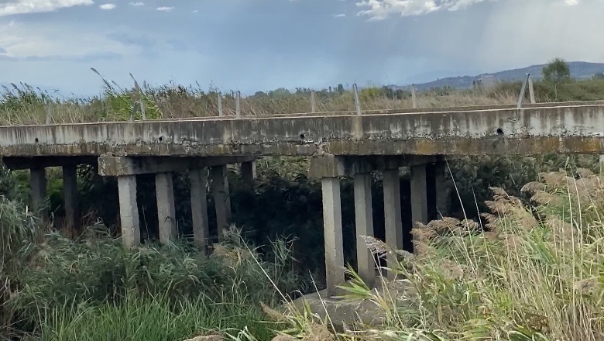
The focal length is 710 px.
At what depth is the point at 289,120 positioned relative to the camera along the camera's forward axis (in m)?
10.1

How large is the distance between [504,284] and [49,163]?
39.7 feet

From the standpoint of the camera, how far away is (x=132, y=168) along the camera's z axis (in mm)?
11570

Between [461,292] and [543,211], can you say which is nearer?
[461,292]

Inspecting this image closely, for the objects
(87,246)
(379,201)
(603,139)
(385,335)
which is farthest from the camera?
(379,201)

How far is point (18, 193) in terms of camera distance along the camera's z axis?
11156 mm

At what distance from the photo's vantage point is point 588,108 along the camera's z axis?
808 cm

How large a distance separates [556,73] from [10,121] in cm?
2503

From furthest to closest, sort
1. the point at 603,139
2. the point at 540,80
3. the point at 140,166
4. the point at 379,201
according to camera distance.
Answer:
1. the point at 540,80
2. the point at 379,201
3. the point at 140,166
4. the point at 603,139

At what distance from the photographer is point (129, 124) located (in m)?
11.4

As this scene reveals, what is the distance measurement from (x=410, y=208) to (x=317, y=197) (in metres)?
1.90

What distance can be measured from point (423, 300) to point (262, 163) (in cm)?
1276

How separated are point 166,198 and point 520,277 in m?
8.89

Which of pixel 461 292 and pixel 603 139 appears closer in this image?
pixel 461 292

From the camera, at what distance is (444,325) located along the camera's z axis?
4.29 meters

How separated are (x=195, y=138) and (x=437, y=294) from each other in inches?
273

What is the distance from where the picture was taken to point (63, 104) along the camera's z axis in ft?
60.7

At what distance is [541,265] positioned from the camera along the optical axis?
4.43m

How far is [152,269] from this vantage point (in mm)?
9102

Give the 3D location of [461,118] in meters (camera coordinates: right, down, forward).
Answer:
(2.02, -0.65, 8.91)

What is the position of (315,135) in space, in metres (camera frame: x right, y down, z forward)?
(0.19, -0.50, 10.01)

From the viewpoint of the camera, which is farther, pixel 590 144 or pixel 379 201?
pixel 379 201

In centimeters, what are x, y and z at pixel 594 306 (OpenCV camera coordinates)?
(159, 74, 384)
